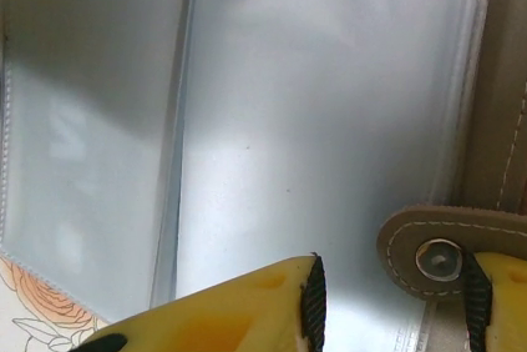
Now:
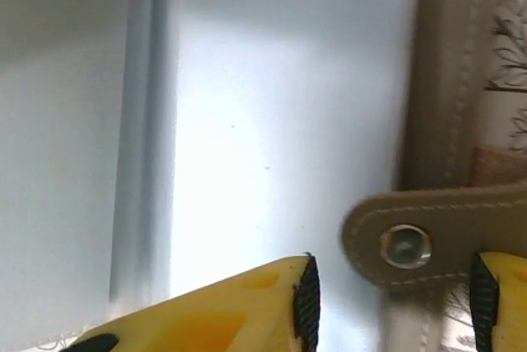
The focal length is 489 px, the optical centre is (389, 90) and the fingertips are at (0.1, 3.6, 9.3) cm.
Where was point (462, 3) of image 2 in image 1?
out of view
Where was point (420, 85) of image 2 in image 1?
[476, 111]
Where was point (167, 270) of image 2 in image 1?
[191, 280]
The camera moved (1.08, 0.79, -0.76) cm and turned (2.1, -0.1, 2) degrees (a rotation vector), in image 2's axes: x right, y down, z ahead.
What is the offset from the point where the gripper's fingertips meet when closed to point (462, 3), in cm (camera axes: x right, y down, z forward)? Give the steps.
Same point in image 1: out of view, so can't triangulate
Estimated depth ≈ 9.3 cm
Right of the camera = (x - centre x) × depth / focal length = (462 - 389) × 9.3 / 489 = 1.4 cm
Down from the camera = (y - centre y) × depth / focal length = (3 - 90) × 9.3 / 489 = -1.7 cm
Offset = (right, down, depth) - fingertips = (1.4, -1.7, 9.3) - (0.1, 3.6, 9.3) = (1.3, -5.3, 0.0) cm
Between the fingers? no
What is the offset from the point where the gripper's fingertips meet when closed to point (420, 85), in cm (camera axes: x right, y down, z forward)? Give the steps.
Same point in image 1: (476, 111)
Lens distortion: small
Without the rotation = (476, 111) rotated by (-2.1, 0.1, -2) degrees = (478, 126)
Disparity in x = 478 - 420 = 58 px
Pixels from centre = 478 - 389 = 89 px
Depth = (focal length × move right - pixels from centre × move ahead) / disparity = (489 × 1.08 - 89 × (-0.76)) / 58 = (528.12 - (-67.64)) / 58 = 595.76 / 58 = 10.3 cm
Right of the camera = (x - centre x) × depth / focal length = (420 - 389) × 10.3 / 489 = 0.7 cm
Down from the camera = (y - centre y) × depth / focal length = (85 - 90) × 10.3 / 489 = -0.1 cm
Offset = (right, down, depth) - fingertips = (0.7, -0.1, 10.3) - (0.1, 3.6, 9.3) = (0.6, -3.7, 1.0) cm
Between the fingers? no
